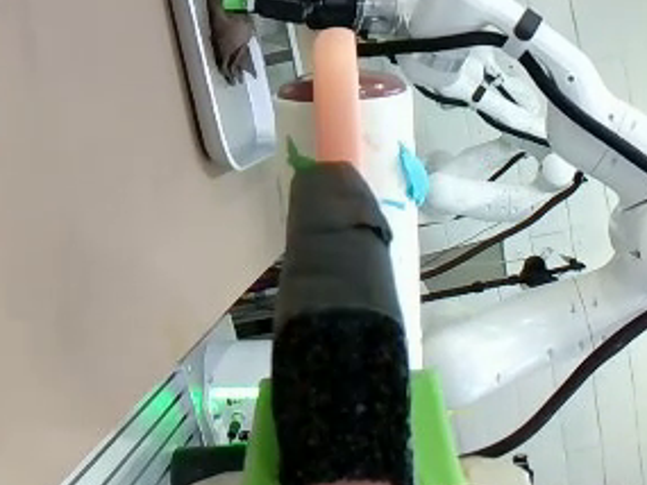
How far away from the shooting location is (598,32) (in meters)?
3.912

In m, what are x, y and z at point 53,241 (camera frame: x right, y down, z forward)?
(-0.180, 0.000, 0.527)

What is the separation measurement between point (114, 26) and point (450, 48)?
0.450 metres

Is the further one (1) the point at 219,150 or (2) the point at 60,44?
(1) the point at 219,150

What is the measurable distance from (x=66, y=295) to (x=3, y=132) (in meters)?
0.119

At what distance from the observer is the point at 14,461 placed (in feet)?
1.428

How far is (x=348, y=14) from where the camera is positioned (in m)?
1.002

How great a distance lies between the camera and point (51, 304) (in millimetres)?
511

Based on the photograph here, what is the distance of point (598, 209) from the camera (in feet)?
12.996

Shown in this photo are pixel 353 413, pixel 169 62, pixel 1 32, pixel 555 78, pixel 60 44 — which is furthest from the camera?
pixel 555 78

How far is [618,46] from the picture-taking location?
389.3 centimetres

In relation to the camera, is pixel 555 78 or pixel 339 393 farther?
pixel 555 78

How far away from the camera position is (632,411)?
419.0 centimetres

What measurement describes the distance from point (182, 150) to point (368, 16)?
352mm

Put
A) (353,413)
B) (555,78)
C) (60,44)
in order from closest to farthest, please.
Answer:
(353,413) → (60,44) → (555,78)

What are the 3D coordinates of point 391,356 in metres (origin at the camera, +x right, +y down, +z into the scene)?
(0.009, 0.015, 0.107)

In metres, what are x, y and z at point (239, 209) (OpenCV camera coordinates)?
(-0.102, -0.040, 0.992)

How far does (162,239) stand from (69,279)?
18.7 centimetres

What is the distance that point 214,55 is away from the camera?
978mm

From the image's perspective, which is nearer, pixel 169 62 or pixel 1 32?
pixel 1 32

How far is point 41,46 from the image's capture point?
1.803ft

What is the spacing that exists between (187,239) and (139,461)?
269 mm

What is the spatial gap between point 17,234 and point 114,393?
5.99 inches
